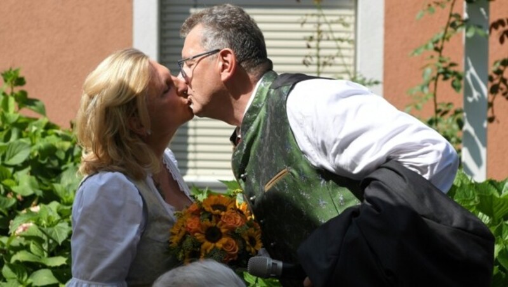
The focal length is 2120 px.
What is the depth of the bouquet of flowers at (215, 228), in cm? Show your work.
Opposite edges: (169, 236), (260, 236)
Real size across the line of sight ≈ 26.2 cm
Size in the image = 260 − 169 = 91 px
Distance = focal length × real size ÷ size in the image = 2120 × 26.2 ÷ 91 = 610.4 cm
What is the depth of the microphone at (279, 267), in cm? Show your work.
Opposite edges: (247, 267), (302, 270)
Real size across the line of sight ≈ 14.2 cm
Size in the image = √((302 − 247)² + (270 − 267)²) = 55 px
Distance = focal length × real size ÷ size in the image = 2120 × 14.2 ÷ 55 = 547.3 cm
